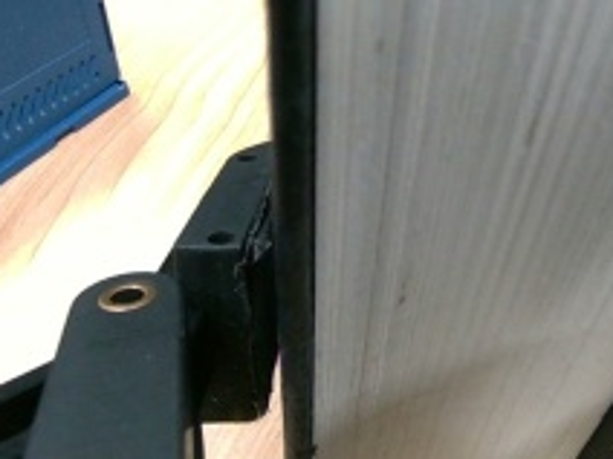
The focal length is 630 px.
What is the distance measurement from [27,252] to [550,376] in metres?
0.220

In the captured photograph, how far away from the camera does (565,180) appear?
0.051 meters

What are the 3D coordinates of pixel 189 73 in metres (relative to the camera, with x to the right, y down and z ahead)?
(-0.060, -0.082, 0.337)

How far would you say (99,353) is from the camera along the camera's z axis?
69 millimetres

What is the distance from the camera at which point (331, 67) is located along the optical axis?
4.6 cm

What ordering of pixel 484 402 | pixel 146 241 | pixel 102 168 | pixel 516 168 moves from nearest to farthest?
pixel 516 168 < pixel 484 402 < pixel 146 241 < pixel 102 168

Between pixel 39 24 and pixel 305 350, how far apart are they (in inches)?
9.63

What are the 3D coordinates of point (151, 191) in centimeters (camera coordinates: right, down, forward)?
(-6.3, -1.6, 27.0)

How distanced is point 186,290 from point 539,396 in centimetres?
4.4

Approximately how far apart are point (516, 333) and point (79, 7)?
0.877 ft

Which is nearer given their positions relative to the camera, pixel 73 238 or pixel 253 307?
pixel 253 307

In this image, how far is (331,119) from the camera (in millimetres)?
48

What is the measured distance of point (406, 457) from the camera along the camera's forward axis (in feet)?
0.257

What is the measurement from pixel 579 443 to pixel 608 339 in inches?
0.79

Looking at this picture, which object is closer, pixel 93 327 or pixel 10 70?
pixel 93 327

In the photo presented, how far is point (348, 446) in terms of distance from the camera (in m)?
0.076

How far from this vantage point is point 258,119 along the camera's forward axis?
12.12 inches

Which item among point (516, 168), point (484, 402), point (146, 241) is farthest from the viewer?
point (146, 241)

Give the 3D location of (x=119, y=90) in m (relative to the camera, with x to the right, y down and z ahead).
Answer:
(-0.089, -0.067, 0.314)

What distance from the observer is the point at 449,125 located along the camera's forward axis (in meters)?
0.049

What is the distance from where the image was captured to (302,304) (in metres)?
0.061

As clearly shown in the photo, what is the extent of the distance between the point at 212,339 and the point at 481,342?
3.5cm
